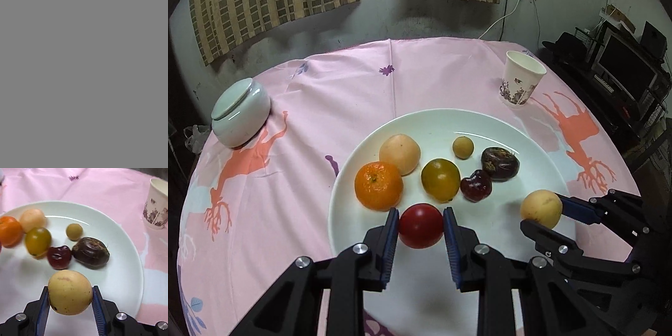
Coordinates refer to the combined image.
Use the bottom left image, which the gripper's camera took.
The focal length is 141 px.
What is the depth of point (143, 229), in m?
0.236
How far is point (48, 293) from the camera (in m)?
0.107
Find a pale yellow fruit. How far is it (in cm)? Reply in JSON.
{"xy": [69, 292], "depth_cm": 9.8}
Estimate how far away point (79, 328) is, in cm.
14.2
